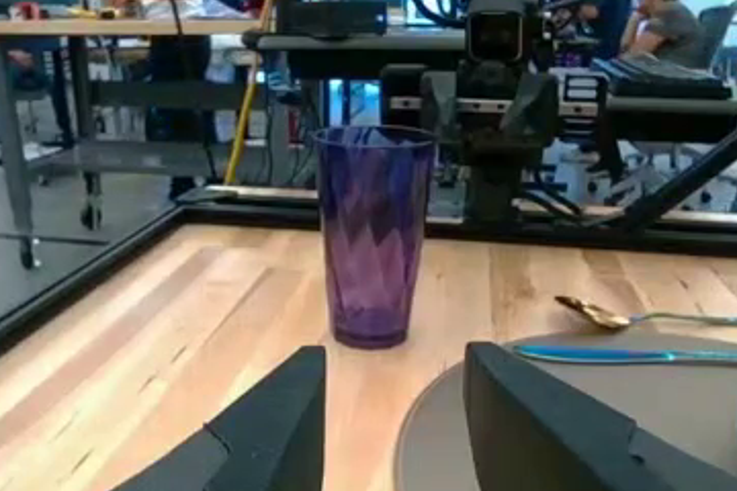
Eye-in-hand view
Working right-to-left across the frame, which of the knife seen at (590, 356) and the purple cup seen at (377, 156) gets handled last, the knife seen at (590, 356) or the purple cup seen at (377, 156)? the purple cup
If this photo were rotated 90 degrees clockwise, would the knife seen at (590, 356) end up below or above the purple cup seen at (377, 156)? below
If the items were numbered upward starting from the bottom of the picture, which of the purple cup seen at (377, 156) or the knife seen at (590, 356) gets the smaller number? the knife
